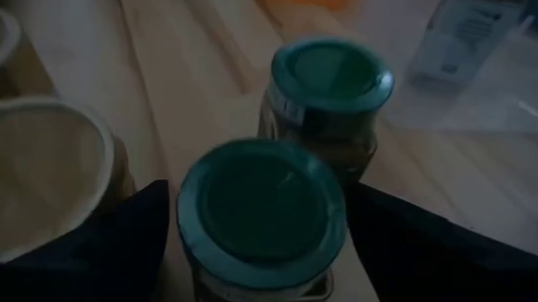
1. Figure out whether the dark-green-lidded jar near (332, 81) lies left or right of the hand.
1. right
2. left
1. right
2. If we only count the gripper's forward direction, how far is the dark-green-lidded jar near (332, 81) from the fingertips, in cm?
2.2 cm.
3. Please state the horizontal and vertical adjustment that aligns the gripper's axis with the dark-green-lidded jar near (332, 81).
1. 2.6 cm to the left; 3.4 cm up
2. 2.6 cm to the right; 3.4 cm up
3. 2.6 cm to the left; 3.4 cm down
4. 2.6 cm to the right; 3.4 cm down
2. 2.6 cm to the right; 3.4 cm up
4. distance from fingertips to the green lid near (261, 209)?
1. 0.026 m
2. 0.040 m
1. 0.026 m
